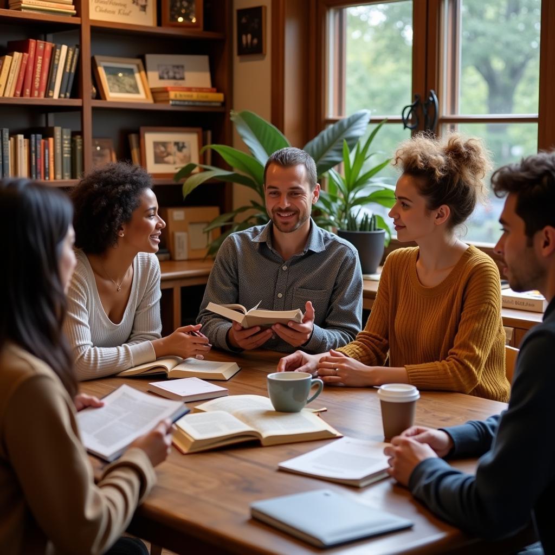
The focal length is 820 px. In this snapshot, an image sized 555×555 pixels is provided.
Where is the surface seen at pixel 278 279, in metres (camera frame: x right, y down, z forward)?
(0.00, 0.01, 2.65)

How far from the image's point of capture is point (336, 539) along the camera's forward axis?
1205mm

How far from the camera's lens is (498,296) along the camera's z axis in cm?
212

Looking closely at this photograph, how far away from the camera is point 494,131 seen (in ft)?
11.7

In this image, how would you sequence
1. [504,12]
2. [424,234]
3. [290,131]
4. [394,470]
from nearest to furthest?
[394,470]
[424,234]
[504,12]
[290,131]

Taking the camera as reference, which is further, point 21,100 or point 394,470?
point 21,100

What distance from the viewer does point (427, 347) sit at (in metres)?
2.20

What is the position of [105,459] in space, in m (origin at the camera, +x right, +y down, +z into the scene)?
(-0.32, 0.34, 1.54)

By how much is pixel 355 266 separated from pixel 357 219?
1.27 m

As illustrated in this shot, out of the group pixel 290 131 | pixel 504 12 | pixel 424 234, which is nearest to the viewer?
pixel 424 234

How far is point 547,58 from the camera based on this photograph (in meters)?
3.23

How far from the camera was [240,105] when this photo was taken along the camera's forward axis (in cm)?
439

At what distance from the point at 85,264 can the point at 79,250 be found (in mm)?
79

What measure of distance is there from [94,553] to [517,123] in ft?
9.16

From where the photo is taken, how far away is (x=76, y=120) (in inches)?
160

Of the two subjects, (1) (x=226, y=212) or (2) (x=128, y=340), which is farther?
(1) (x=226, y=212)

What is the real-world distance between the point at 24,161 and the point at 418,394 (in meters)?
2.60

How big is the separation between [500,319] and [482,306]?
89 mm

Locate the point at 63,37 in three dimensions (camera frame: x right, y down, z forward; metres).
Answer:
(-1.03, -1.16, 3.94)

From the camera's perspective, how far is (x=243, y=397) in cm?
191

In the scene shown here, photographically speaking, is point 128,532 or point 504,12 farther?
point 504,12

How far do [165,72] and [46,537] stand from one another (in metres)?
3.36

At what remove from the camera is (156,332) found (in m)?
2.48
